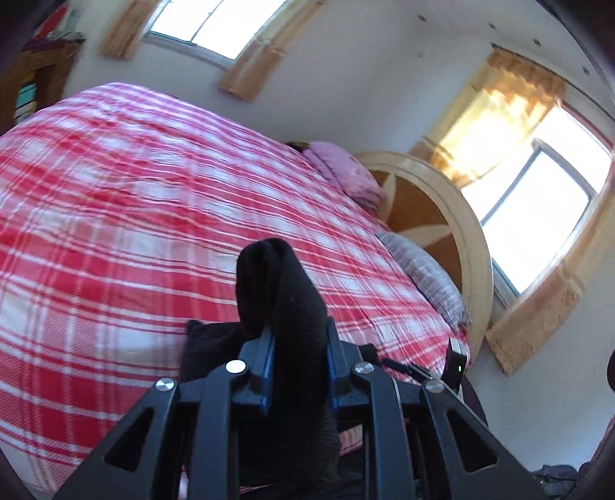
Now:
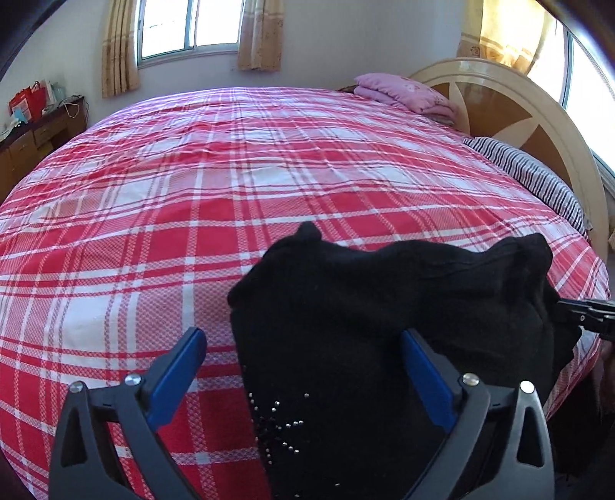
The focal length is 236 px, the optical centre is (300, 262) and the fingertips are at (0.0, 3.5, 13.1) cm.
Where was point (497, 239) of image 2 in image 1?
[359, 331]
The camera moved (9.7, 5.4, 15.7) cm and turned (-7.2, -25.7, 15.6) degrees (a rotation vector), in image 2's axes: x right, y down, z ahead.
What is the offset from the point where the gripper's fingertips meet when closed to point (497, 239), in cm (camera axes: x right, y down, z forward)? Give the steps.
In image 1: (359, 331)
Lens distortion: too large to triangulate
Depth by eye: about 21.3 cm
Right of the camera: about 24.2 cm
Down from the camera: about -2.8 cm
From the fingertips = (right, down, depth) - fingertips = (24.2, -2.8, 21.3) - (0.0, 3.5, 13.1) = (24.2, -6.3, 8.2) cm
Would closing now pinch that exact spot? no
